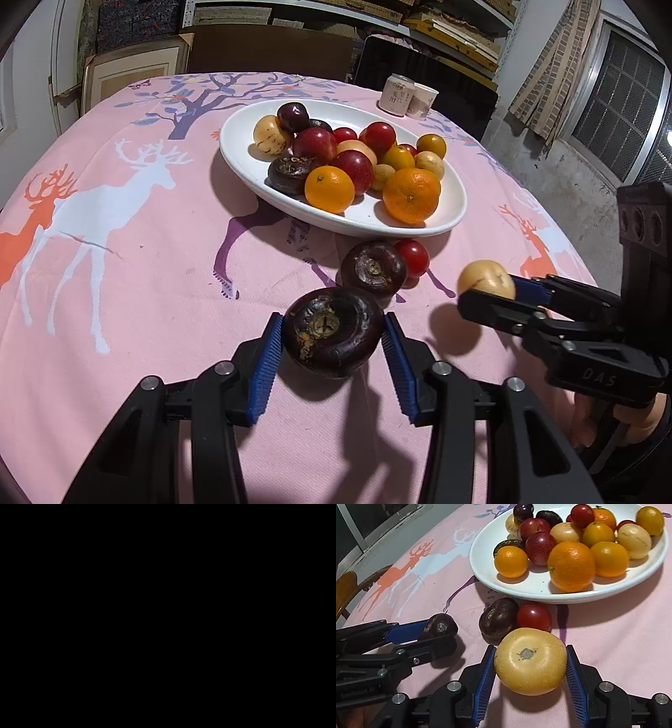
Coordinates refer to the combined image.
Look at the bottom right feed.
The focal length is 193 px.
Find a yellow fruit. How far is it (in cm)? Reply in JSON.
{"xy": [531, 665], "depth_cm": 9.7}
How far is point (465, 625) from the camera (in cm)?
20.1
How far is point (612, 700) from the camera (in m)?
0.07
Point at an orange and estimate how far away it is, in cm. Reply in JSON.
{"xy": [571, 569], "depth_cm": 15.7}
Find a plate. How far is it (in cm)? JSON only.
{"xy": [480, 563], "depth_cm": 22.8}
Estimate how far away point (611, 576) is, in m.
0.17
